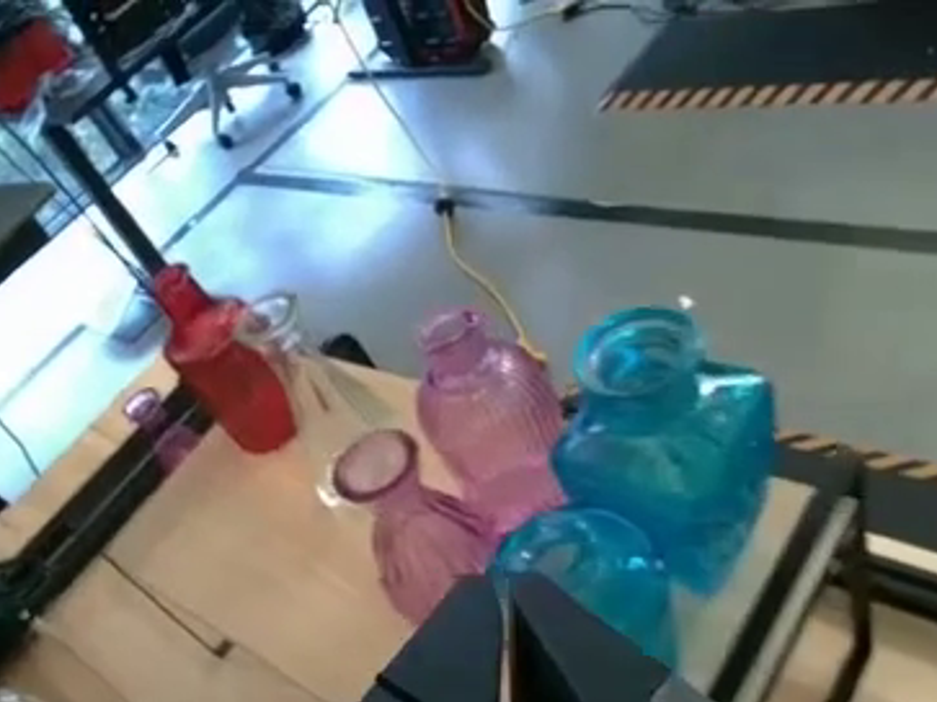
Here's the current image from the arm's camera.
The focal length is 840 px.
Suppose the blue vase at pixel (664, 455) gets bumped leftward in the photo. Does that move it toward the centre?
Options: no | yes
yes
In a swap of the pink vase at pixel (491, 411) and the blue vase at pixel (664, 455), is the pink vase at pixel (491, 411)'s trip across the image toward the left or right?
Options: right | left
right
